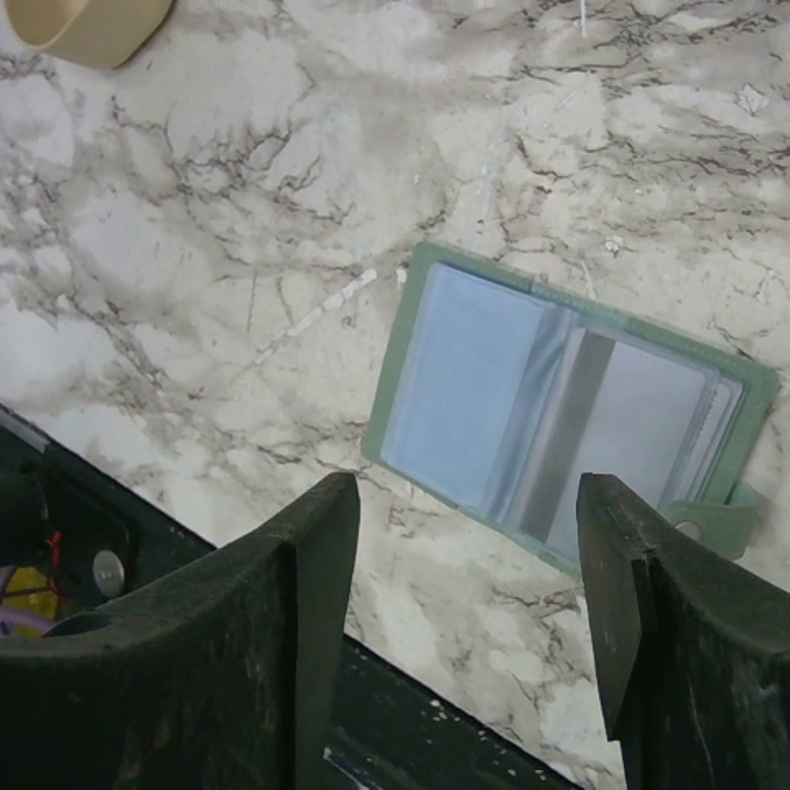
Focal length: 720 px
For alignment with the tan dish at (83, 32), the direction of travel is left.
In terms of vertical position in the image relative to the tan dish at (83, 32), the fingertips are further down.
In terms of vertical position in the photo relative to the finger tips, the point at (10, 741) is further down.
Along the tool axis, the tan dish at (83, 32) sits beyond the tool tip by 0.31 metres.
